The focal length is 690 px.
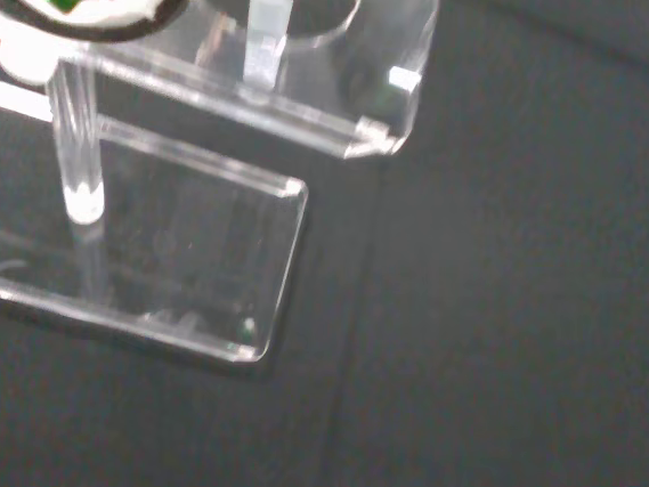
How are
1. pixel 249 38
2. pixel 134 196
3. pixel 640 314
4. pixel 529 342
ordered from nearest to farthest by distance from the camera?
pixel 249 38
pixel 134 196
pixel 529 342
pixel 640 314

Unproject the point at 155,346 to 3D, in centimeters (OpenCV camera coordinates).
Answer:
(-7.8, 4.7, 32.2)

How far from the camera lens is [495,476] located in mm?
344

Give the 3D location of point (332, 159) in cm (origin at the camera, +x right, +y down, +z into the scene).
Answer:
(0.4, -4.7, 38.6)

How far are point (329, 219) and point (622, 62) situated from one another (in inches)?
9.86

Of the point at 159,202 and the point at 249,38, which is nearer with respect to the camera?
the point at 249,38

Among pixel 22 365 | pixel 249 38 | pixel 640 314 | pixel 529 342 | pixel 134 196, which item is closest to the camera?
pixel 249 38

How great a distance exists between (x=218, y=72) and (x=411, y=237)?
231mm

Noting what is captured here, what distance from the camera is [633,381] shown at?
38.5cm

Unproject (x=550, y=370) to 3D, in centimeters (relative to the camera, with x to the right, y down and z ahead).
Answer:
(12.1, 6.8, 37.4)

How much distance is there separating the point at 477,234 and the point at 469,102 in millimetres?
88

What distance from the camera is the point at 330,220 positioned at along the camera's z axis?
0.371 metres

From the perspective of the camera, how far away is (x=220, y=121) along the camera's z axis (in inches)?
14.78

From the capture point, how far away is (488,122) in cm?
42.5

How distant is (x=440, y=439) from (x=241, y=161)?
6.90 inches

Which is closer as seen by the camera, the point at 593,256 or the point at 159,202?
the point at 159,202

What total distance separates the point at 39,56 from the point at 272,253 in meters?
0.184

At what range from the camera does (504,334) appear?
37.4cm

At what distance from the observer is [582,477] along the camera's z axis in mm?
356

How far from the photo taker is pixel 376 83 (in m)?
0.174

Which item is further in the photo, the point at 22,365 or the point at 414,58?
the point at 22,365

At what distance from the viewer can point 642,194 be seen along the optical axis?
1.435 feet

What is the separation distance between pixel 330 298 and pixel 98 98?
0.157m
